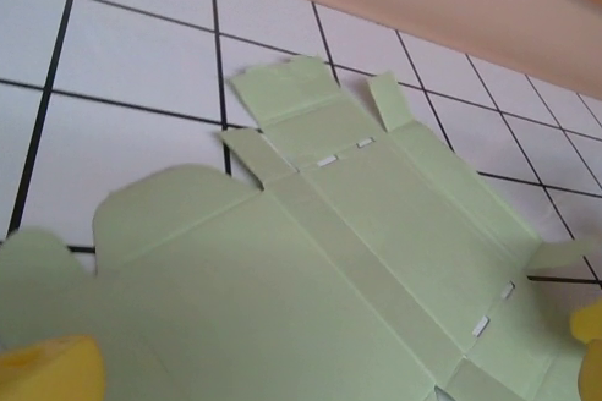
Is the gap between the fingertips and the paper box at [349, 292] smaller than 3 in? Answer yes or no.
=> no
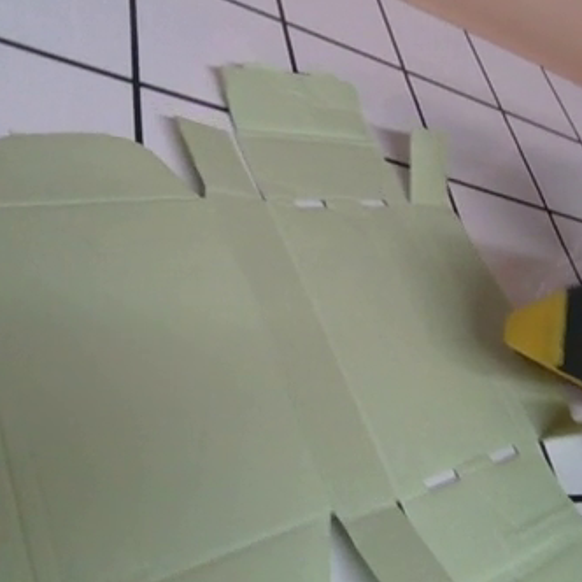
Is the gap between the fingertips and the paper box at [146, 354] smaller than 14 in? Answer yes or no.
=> yes
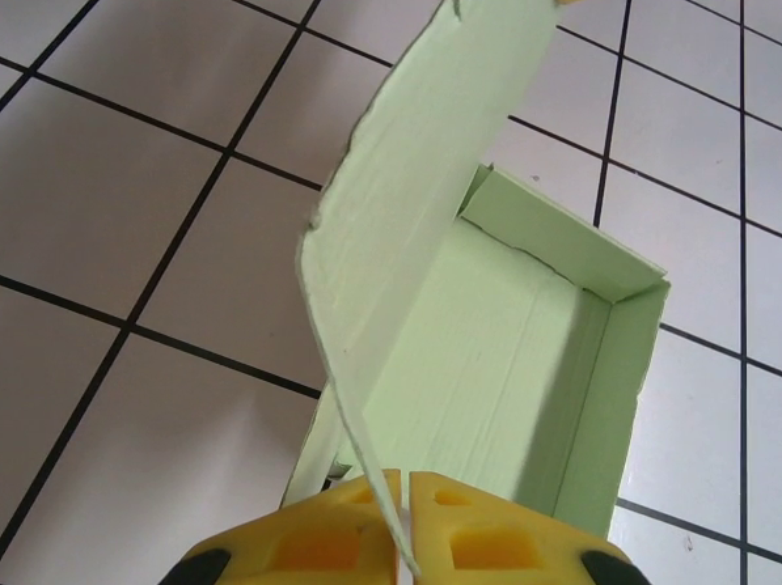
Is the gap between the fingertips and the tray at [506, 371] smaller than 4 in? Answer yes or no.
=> no
